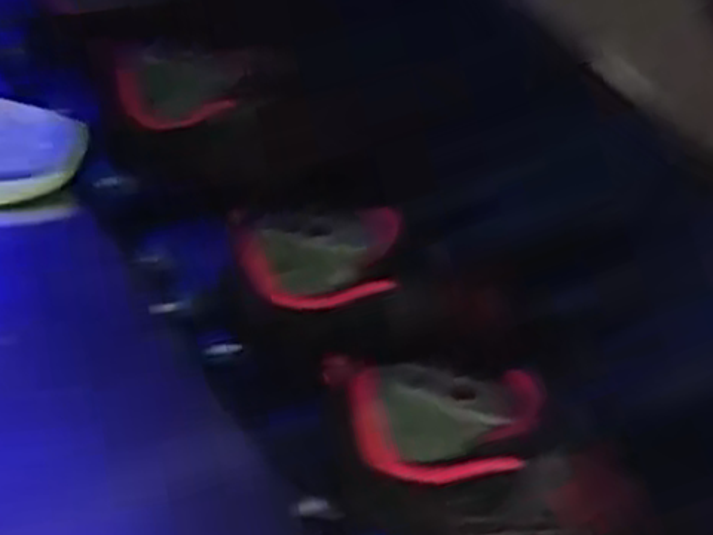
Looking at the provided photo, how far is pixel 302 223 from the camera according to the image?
1.860ft

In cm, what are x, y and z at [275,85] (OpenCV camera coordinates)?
(-4.8, -10.7, 65.8)

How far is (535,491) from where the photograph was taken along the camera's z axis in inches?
19.41

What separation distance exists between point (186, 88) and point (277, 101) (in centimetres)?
5.6

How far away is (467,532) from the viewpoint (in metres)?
0.51

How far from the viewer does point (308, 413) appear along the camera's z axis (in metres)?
0.59

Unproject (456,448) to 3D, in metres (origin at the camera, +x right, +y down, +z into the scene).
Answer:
(0.044, 0.080, 0.507)

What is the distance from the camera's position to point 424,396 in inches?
19.92

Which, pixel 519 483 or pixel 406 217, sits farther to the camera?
pixel 406 217

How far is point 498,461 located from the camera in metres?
0.50

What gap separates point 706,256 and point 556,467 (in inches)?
7.13

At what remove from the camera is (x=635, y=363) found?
0.62 meters

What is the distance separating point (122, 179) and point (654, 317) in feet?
1.04

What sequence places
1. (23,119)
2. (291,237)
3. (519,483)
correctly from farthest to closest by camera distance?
1. (23,119)
2. (291,237)
3. (519,483)

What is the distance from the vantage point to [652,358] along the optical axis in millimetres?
620

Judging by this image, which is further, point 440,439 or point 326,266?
point 326,266

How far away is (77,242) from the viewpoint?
0.62m

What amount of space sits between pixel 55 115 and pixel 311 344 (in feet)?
0.67

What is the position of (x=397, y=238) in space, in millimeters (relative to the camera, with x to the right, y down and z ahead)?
(20, -14, 565)

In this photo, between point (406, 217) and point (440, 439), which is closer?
point (440, 439)

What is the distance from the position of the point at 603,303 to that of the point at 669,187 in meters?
0.07

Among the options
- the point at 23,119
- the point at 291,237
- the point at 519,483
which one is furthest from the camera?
the point at 23,119
